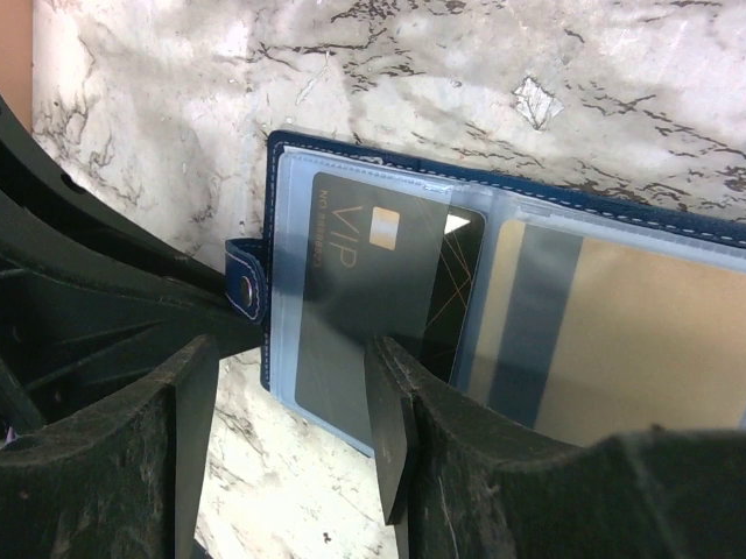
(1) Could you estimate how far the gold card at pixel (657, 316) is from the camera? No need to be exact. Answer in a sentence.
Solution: The depth at the gold card at pixel (657, 316) is 11 centimeters.
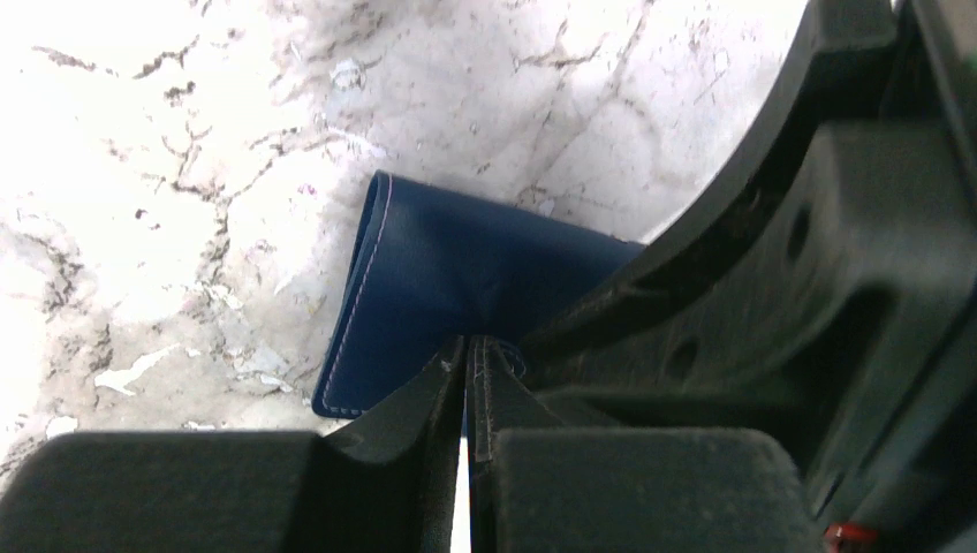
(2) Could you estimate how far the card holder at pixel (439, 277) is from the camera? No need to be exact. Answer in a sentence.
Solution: The depth at the card holder at pixel (439, 277) is 14 centimeters.
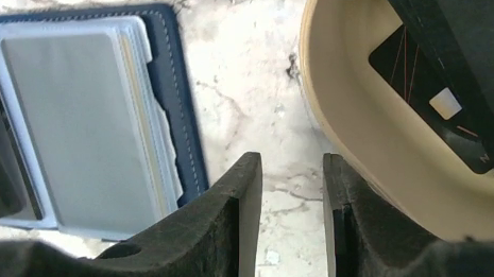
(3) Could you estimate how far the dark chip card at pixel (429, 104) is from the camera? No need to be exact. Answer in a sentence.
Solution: The depth at the dark chip card at pixel (429, 104) is 14 centimeters.
